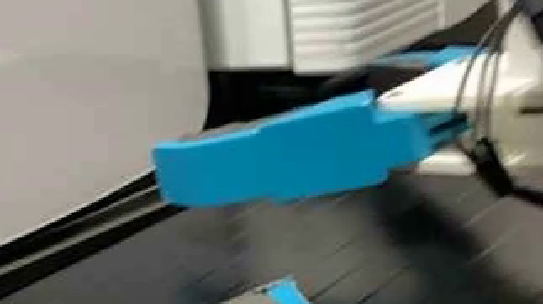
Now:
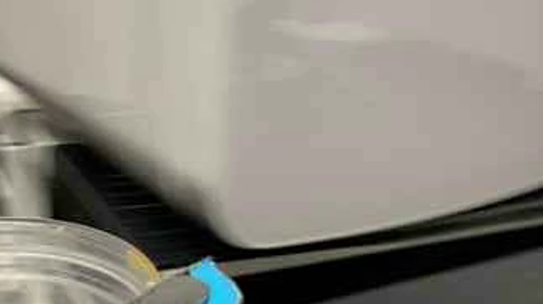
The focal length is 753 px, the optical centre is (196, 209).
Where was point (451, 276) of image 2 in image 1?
[39, 283]
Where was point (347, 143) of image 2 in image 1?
out of view
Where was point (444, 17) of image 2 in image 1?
out of view
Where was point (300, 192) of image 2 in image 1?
out of view
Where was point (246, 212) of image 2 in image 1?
out of view
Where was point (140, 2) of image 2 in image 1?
out of view
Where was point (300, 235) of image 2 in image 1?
out of view
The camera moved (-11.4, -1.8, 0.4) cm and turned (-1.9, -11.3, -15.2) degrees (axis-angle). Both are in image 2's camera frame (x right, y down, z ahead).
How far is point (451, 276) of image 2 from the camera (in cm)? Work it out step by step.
Same point in image 1: (39, 283)
Lens distortion: small
Corrected for the turn = (39, 283) rotated by (1.9, 11.3, 15.2) degrees = (178, 233)
Parallax in x = 178 − 451 = -273 px
Pixels from centre = 178 − 196 = -18 px
Depth = (focal length × move right − pixels from centre × move ahead) / parallax = (753 × (-11.4) − (-18) × 0.4) / (-273) = (-8584.2 − (-7.2)) / (-273) = -8577 / (-273) = 31.4 cm
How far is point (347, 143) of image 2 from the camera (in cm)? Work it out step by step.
Same point in image 1: out of view, so can't triangulate
Depth ≈ 30.8 cm
